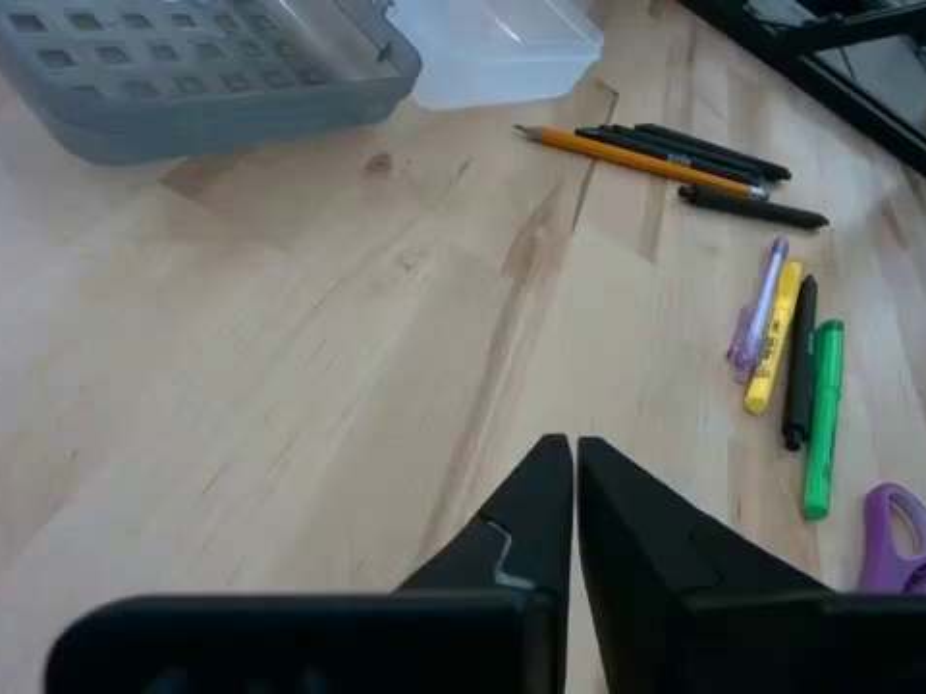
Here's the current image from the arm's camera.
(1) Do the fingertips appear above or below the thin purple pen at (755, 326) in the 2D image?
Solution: below
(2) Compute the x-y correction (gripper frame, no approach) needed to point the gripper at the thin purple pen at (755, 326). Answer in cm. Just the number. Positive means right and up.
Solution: [10.3, -3.4]
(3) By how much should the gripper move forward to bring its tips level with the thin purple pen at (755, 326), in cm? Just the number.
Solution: 18.7
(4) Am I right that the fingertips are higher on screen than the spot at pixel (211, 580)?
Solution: yes
